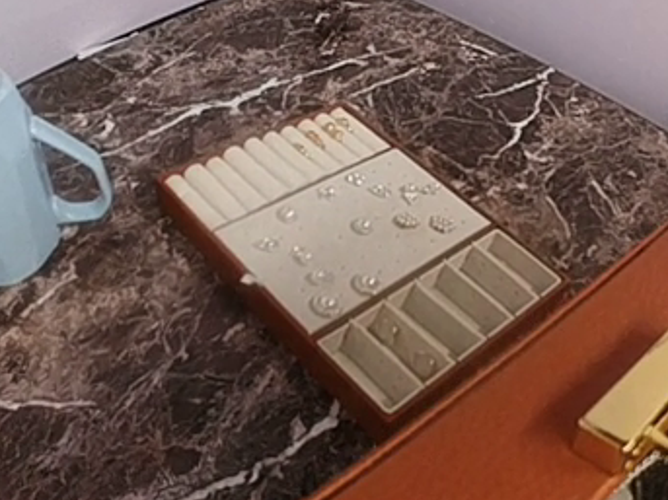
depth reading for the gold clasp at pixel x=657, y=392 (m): 0.08
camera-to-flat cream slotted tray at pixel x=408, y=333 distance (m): 0.35
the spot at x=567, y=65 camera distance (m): 0.68
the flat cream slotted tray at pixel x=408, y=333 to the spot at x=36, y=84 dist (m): 0.37
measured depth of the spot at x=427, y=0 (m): 0.76
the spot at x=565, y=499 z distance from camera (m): 0.08
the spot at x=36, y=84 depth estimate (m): 0.51
